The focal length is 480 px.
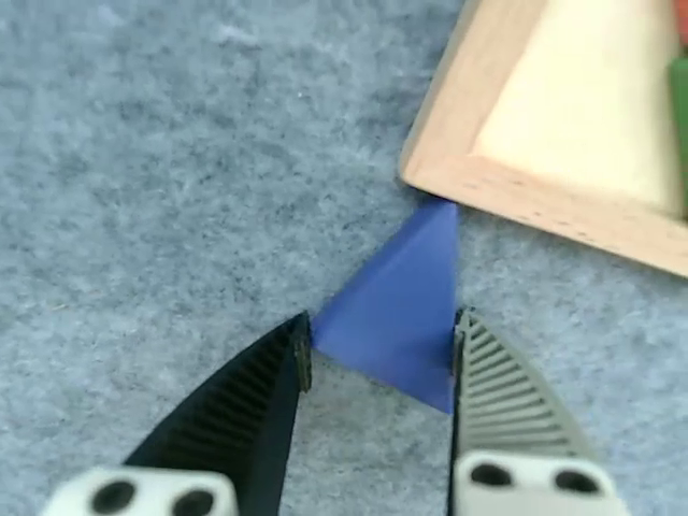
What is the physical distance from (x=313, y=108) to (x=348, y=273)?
0.126ft

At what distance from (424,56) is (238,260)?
0.057m

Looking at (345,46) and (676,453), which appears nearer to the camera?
(345,46)

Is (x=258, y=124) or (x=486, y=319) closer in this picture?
(x=258, y=124)

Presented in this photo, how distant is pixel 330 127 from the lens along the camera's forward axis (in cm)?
9.2

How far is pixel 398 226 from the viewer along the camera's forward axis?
10.4 centimetres

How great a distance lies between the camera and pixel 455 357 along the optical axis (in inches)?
4.51

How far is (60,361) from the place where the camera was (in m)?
0.127

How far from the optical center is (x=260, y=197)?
10.1 centimetres

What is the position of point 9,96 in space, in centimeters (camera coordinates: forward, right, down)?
(8.8, -6.1, -3.0)

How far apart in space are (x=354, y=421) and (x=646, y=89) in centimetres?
10.8

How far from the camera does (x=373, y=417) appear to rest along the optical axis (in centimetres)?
14.0

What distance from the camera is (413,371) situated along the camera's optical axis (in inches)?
4.75

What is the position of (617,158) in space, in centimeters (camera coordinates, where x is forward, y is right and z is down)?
(9.3, 5.2, -1.9)

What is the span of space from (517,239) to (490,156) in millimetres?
24

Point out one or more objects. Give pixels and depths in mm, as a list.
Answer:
- tray [516, 203]: 92 mm
- blue triangle [397, 312]: 110 mm

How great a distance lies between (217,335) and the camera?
0.403 feet
